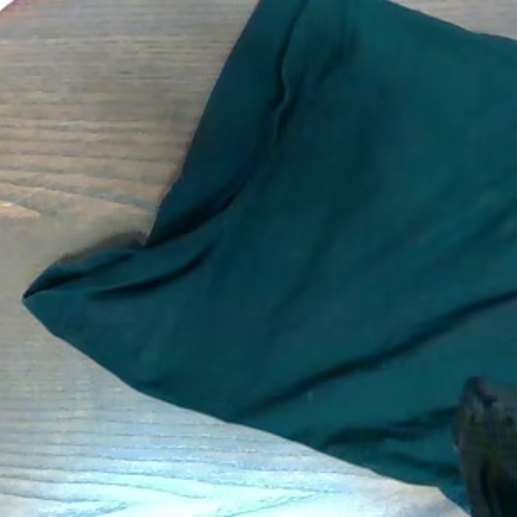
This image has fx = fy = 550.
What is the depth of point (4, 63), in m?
0.411
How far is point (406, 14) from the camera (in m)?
0.410
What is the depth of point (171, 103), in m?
0.399
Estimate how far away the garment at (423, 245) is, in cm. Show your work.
Physical size ~ 31.5 cm
Opposite edges: (351, 461), (493, 38)
Size in the image = sqrt((493 - 351)**2 + (461 - 38)**2) = 446 px
Depth = focal length * physical size / size in the image = 550 * 31.5 / 446 = 38.8 cm
